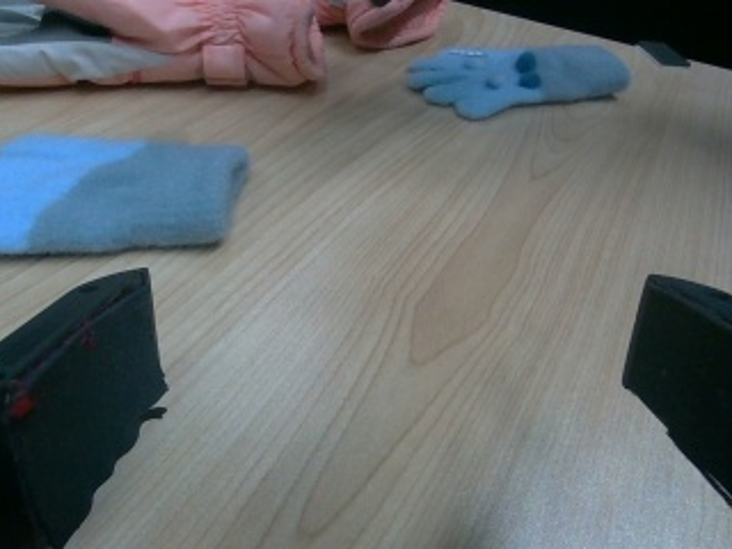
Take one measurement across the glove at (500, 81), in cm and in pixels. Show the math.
Real span ≈ 13.6 cm
Opposite edges: (410, 84), (630, 79)
Apparent span = √((630 − 410)² + (84 − 79)²) = 220 px
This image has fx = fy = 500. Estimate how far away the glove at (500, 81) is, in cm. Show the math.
Distance from the camera = focal length × real span / apparent span = 500 × 13.6 / 220 = 30.9 cm
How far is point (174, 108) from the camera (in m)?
0.258
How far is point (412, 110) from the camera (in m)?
0.275
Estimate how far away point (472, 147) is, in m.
0.251
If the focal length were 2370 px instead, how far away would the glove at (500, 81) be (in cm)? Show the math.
Distance from the camera = focal length × real span / apparent span = 2370 × 13.6 / 220 = 146.5 cm
